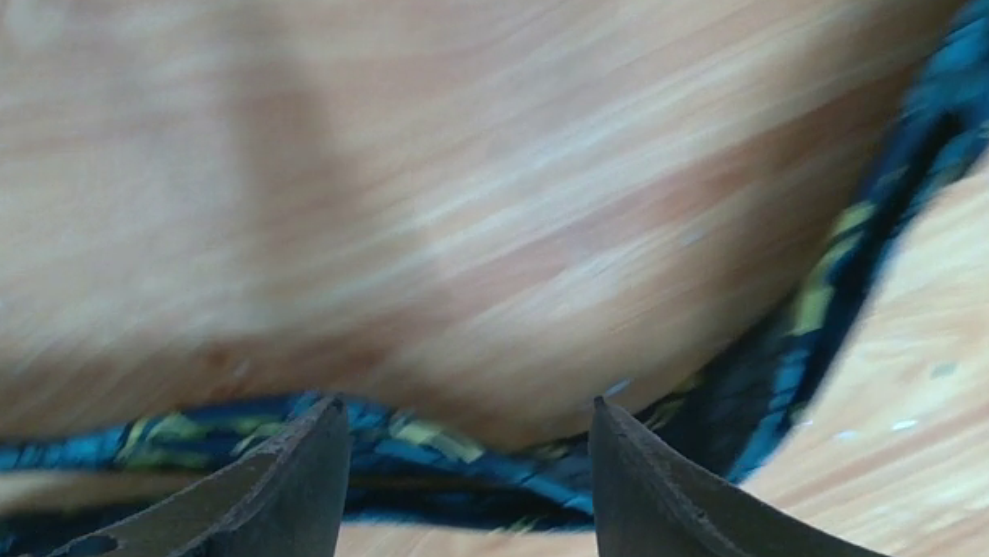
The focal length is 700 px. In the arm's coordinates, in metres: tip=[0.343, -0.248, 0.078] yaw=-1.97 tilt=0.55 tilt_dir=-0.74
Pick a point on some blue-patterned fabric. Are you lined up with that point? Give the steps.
Blue-patterned fabric: pixel (431, 478)
Spot straight below the gripper: (426, 311)
Gap right in the picture ≈ 0.001 m
Gap up in the picture ≈ -0.059 m
Picture right, in the arm's axes = (cos(yaw), sin(yaw)) = (cos(-1.97), sin(-1.97)) = (-0.389, -0.921)
Picture up, in the arm's axes = (-sin(yaw), cos(yaw)) = (0.921, -0.389)
Move = gap right × picture right + gap up × picture up = 0.001 × (-0.389, -0.921) + (-0.059) × (0.921, -0.389) = (-0.055, 0.022) m
New position = tip + move = (0.343, -0.248) + (-0.055, 0.022) = (0.288, -0.226) m
Length of the move = √((-0.055)² + 0.022²) = 0.059 m
Lined up (within 0.02 m)? 0.059 ≥ 0.02, so no
